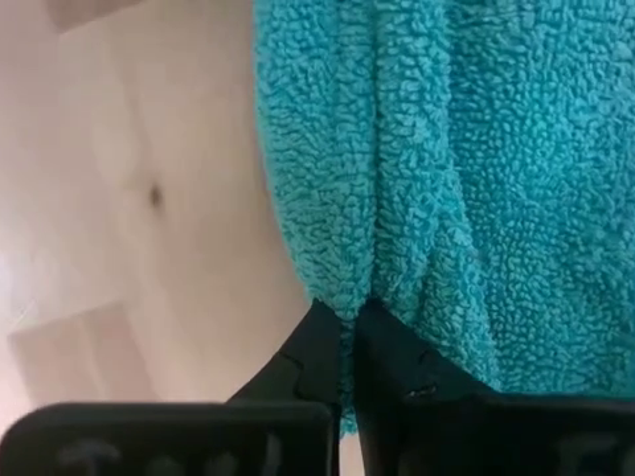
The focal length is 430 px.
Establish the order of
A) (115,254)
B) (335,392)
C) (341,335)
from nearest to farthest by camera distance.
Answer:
(335,392) → (341,335) → (115,254)

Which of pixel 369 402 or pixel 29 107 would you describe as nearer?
pixel 369 402

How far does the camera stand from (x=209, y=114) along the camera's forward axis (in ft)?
0.335

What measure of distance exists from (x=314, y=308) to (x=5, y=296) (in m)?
0.086

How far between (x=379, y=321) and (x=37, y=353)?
0.096 metres

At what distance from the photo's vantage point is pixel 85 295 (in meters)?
0.111

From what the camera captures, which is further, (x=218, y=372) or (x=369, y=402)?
(x=218, y=372)

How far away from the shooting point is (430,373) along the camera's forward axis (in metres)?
0.067

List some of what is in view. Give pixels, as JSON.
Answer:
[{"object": "towel", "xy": [352, 283]}]

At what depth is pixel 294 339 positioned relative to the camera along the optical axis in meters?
0.080

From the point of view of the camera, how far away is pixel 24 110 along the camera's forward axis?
10.4 cm

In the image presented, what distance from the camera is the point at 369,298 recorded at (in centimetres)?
10.4

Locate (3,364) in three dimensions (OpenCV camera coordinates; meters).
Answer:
(-0.089, 0.036, 0.116)

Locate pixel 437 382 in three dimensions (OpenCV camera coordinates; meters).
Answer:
(0.018, 0.021, 0.064)

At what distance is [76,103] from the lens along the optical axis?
103 mm

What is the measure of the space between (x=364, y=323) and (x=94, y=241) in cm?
7.2

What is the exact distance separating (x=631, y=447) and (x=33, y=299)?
0.128 metres

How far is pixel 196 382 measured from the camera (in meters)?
0.114
